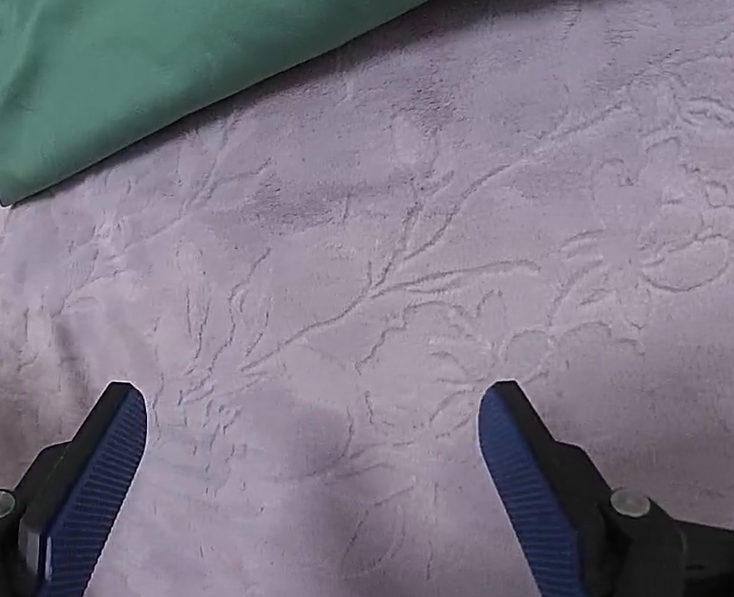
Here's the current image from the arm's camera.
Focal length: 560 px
[request] Which of these is closer to the viewer: the spot at pixel (339,277) or the spot at pixel (531,309)?
[reply] I'd say the spot at pixel (531,309).
[request] Which one's further back, the spot at pixel (71,268) or the spot at pixel (570,197)?
[reply] I think the spot at pixel (71,268).
[request] Distance between the spot at pixel (570,197) and the blanket at (507,219) please
[reply] I get 19 mm.
